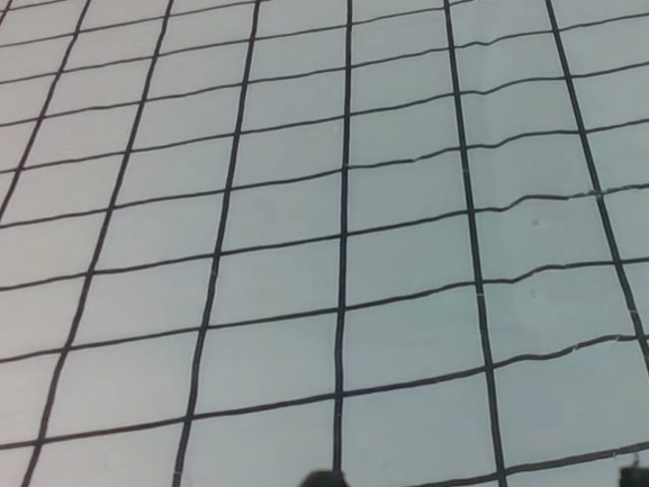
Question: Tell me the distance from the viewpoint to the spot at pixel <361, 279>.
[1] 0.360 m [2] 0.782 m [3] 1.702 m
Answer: [1]

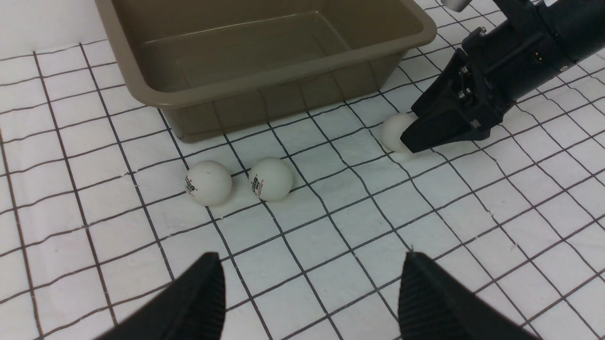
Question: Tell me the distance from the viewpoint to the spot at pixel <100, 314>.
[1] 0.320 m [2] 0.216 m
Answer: [1]

